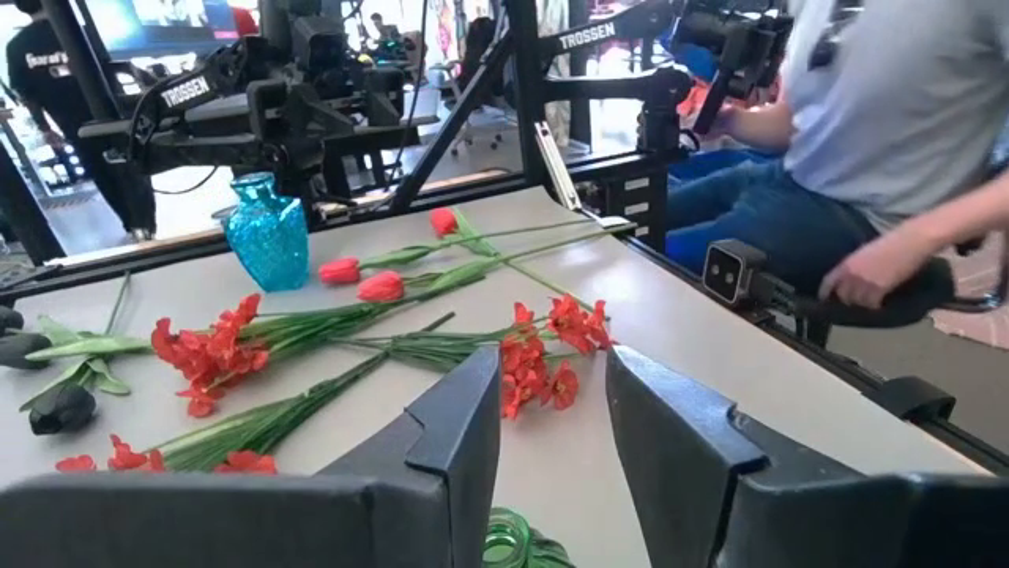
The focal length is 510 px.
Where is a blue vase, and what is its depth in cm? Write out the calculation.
Pixel: (264, 226)
Opposite edges: (252, 173), (281, 290)
Size in the image = √((281 - 252)² + (290 - 173)²) = 121 px
True size ≈ 13.1 cm
Distance from the camera = focal length · true size / size in the image = 510 · 13.1 / 121 = 55.2 cm
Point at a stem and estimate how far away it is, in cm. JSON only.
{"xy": [123, 284], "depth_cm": 62.2}
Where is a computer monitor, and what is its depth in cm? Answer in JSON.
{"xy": [148, 29], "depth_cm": 112.9}
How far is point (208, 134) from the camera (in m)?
0.69
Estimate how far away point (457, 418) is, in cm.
7.1
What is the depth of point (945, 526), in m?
0.03
